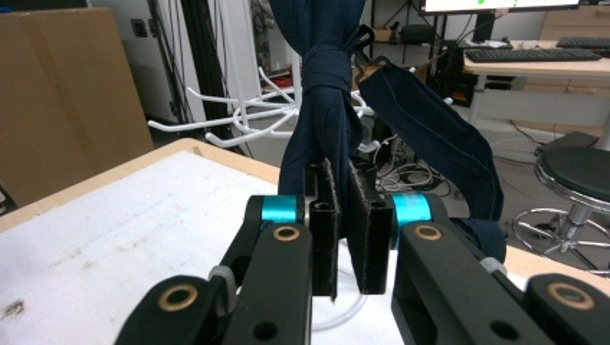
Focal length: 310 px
depth from camera for the dark navy cloth at 324,108
Roughly is fine. Say it as you would aloud.
Answer: one hundred millimetres
depth from camera for point 23,193
Roughly is fine. Say it as you would aloud.
Answer: one thousand six hundred twenty-eight millimetres
depth from camera for point 367,171
Roughly is fine. Say it as you would aloud.
Answer: one hundred millimetres
depth from camera for point 66,282
Roughly is fine. Say it as you would aloud.
Answer: three hundred sixty-eight millimetres
depth from camera for point 194,209
Roughly is fine. Say it as you would aloud.
Answer: four hundred seventy-nine millimetres
